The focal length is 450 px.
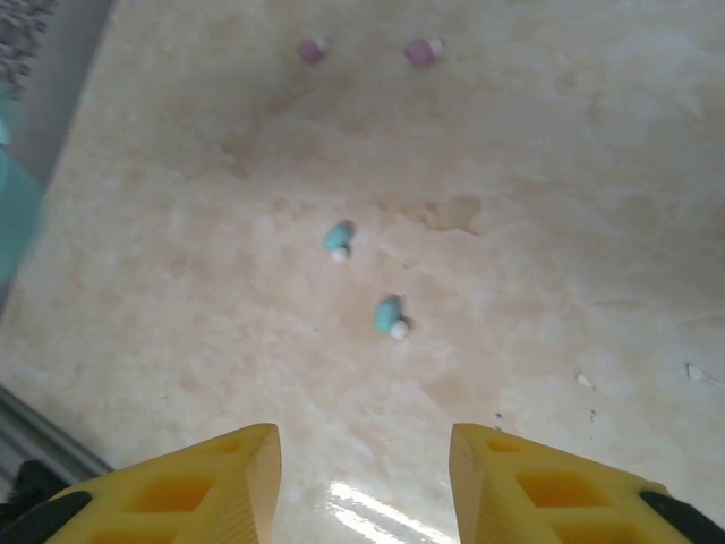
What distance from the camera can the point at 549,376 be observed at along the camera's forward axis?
252mm

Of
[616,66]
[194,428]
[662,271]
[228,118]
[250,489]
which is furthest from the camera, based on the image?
[228,118]

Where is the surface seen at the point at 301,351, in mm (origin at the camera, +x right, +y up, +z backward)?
(-45, -56, -330)

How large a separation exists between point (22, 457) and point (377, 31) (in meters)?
0.543

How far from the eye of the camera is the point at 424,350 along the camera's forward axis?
28.9 cm

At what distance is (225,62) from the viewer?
43.9cm

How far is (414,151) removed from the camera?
322 mm

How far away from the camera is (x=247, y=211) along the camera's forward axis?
38.5 cm

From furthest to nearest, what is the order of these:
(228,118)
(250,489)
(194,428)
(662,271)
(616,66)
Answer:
(228,118) → (194,428) → (616,66) → (662,271) → (250,489)

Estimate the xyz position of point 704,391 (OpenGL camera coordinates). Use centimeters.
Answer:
(17.0, -5.7, -21.9)

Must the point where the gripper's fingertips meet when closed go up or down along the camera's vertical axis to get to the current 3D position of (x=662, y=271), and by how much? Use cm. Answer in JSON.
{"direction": "up", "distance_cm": 3.8}

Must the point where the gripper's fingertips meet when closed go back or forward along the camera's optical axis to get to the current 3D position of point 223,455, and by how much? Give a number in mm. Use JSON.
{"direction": "back", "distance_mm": 17}

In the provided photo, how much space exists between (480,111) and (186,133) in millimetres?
295

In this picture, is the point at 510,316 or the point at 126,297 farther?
the point at 126,297

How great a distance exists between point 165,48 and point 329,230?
329 mm

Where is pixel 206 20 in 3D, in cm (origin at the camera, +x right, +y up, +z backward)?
(-16.6, 27.1, -46.8)

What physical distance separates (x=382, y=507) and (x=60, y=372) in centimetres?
37.6

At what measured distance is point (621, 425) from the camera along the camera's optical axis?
9.14 inches

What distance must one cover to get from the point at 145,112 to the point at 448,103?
1.141 ft

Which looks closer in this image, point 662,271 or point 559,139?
point 662,271

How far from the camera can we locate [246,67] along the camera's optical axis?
0.424m

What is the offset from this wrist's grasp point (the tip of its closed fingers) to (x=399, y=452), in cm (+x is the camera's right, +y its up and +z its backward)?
(2.3, -7.6, -18.9)

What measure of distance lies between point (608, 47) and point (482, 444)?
292 mm

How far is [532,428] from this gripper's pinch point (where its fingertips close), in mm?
191

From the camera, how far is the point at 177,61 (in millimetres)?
478

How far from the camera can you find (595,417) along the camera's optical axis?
238 millimetres

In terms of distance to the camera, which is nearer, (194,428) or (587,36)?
(587,36)
